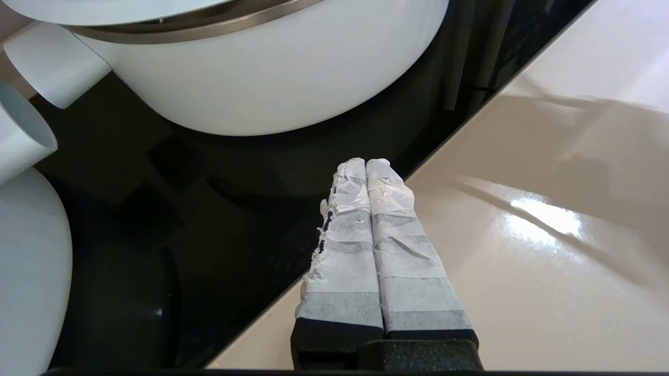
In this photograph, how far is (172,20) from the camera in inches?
6.97

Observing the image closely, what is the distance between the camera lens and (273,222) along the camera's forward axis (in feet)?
0.826

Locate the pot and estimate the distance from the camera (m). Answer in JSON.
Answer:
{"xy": [272, 76], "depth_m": 0.219}

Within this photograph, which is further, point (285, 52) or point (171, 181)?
point (171, 181)

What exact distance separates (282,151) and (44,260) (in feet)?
0.597

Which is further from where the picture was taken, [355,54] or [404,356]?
[355,54]

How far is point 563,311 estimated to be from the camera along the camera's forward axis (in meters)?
0.197

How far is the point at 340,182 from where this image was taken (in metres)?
0.118

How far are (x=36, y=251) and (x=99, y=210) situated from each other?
2.14 inches

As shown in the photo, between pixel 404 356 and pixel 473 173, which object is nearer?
pixel 404 356

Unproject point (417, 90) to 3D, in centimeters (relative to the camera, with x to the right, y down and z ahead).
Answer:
(6.7, -7.9, 28.0)

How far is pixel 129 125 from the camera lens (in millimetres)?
316

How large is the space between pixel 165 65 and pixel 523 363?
0.271m

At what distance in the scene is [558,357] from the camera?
7.40 inches

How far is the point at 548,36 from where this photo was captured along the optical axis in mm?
280

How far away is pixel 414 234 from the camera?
0.096 metres

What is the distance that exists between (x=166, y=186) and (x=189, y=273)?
79mm

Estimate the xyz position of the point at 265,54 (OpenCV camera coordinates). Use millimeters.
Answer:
(-40, -78, 202)
